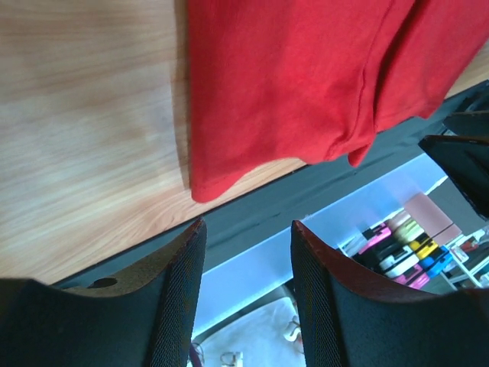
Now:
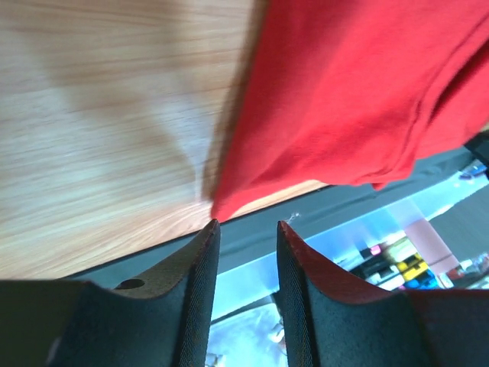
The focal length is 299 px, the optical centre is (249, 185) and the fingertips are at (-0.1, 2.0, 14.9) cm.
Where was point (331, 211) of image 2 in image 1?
[314, 192]
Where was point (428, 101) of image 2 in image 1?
[371, 70]
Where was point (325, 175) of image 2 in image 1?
[289, 153]
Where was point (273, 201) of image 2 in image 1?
[252, 186]
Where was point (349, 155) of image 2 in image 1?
[308, 132]
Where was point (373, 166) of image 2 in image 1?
[332, 139]
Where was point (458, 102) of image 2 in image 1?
[404, 67]
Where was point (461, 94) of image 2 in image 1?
[403, 59]
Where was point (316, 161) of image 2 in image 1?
[278, 142]
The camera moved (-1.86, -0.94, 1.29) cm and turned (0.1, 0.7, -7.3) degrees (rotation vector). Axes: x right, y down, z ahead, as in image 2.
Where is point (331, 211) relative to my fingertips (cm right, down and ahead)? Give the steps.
In image 1: (314, 192)
Lens distortion: small
Corrected for the turn = (314, 192) rotated by (-0.1, -0.7, 7.3) degrees = (309, 200)
Disparity in x = 309 - 331 = -22 px
Pixels from centre = 309 - 249 = 60 px
Depth = (focal length × move right - pixels from centre × move ahead) / disparity = (299 × (-1.86) - 60 × 1.29) / (-22) = (-556.14 - 77.4) / (-22) = -633.54 / (-22) = 28.8 cm
Right of the camera = (x - centre x) × depth / focal length = (331 - 249) × 28.8 / 299 = 7.9 cm
Down from the camera = (y - centre y) × depth / focal length = (211 - 185) × 28.8 / 299 = 2.5 cm
Offset = (right, down, depth) - fingertips = (7.9, 2.5, 28.8) - (-0.1, 2.0, 14.9) = (8.0, 0.5, 13.9) cm
Would closing now pinch that exact spot? no
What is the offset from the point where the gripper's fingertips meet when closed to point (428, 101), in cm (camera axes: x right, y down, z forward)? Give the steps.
In image 1: (371, 70)
Lens distortion: small
Corrected for the turn = (371, 70) rotated by (-0.1, -0.7, 7.3) degrees = (380, 87)
Disparity in x = 380 - 428 = -48 px
Pixels from centre = 380 - 249 = 131 px
Depth = (focal length × move right - pixels from centre × move ahead) / disparity = (299 × (-1.86) - 131 × 1.29) / (-48) = (-556.14 - 168.99) / (-48) = -725.13 / (-48) = 15.1 cm
Right of the camera = (x - centre x) × depth / focal length = (428 - 249) × 15.1 / 299 = 9.0 cm
Down from the camera = (y - centre y) × depth / focal length = (101 - 185) × 15.1 / 299 = -4.2 cm
Offset = (right, down, depth) - fingertips = (9.0, -4.2, 15.1) - (-0.1, 2.0, 14.9) = (9.1, -6.2, 0.2) cm
Would closing now pinch that exact spot? no
